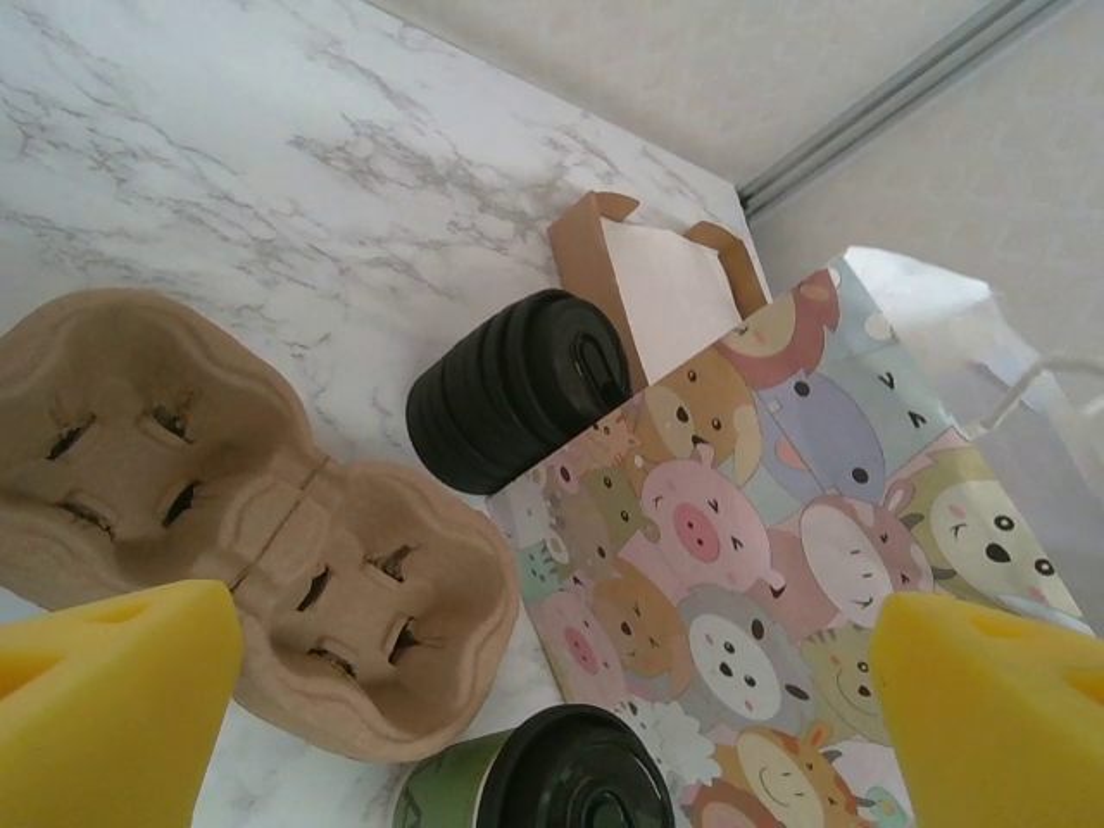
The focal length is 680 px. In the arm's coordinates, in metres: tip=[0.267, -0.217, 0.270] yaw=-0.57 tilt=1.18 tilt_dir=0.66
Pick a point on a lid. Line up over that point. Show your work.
Lid: pixel (573, 768)
Where the gripper would land: (151, 734)
Offset right in the picture ≈ 0.118 m
Offset up in the picture ≈ -0.010 m
Picture right, in the arm's axes = (cos(yaw), sin(yaw)) = (cos(-0.57), sin(-0.57)) = (0.842, -0.540)
Picture up, in the arm's axes = (-sin(yaw), cos(yaw)) = (0.540, 0.842)
Move = offset right × picture right + offset up × picture up = 0.118 × (0.842, -0.540) + (-0.010) × (0.540, 0.842) = (0.094, -0.072) m
Target = tip + move = (0.267, -0.217) + (0.094, -0.072) = (0.361, -0.289) m
Length of the move = √(0.094² + (-0.072)²) = 0.118 m
Lined up before the move (within 0.02 m)? 0.118 ≥ 0.02, so no
